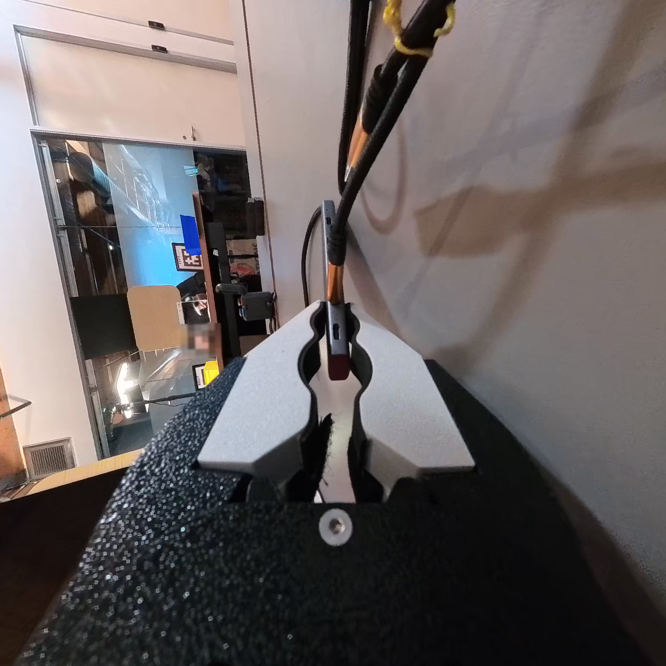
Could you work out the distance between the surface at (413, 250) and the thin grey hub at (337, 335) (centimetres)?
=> 4.9 cm
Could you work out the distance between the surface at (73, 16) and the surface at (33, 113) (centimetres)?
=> 110.0 cm
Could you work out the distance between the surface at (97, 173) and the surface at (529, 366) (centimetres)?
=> 445.3 cm
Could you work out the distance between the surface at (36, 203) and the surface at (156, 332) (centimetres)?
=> 290.6 cm
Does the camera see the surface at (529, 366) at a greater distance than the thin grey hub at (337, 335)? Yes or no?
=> no
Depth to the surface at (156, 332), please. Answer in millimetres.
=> 1493 mm
